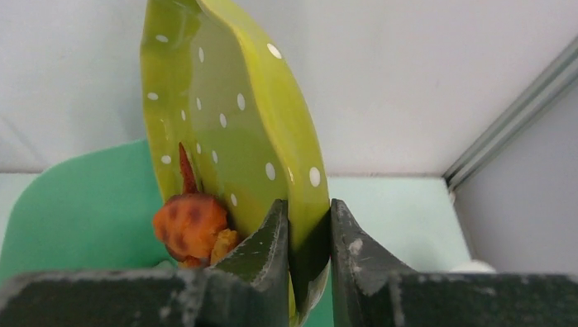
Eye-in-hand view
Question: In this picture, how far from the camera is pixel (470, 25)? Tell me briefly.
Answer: Around 38.5 cm.

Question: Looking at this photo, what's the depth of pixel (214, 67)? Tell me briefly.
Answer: It's 18.4 cm away.

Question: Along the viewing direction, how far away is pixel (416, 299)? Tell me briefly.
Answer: 3.5 cm or so.

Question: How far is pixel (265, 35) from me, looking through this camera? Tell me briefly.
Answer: The depth is 13.4 cm.

